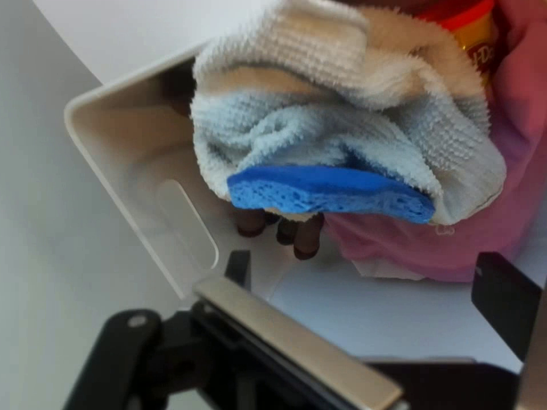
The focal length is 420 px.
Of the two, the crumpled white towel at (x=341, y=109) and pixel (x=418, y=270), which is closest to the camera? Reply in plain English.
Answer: In the depth comparison of the crumpled white towel at (x=341, y=109) and pixel (x=418, y=270), the closer one is the crumpled white towel at (x=341, y=109).
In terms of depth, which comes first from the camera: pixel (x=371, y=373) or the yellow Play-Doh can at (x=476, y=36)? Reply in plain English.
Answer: Weighing pixel (x=371, y=373) against the yellow Play-Doh can at (x=476, y=36) for camera distance, the nearer is pixel (x=371, y=373).
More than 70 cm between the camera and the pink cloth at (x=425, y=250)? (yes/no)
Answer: No
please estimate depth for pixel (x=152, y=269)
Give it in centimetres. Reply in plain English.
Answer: The distance from the camera to pixel (x=152, y=269) comes out to 78.2 cm.
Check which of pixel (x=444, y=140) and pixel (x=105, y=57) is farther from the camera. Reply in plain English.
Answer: Ranking pixel (x=444, y=140) and pixel (x=105, y=57) by depth, the farther comes out as pixel (x=105, y=57).
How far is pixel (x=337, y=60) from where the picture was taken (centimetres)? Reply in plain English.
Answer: Along the camera's viewing axis, pixel (x=337, y=60) is 18.9 cm out.
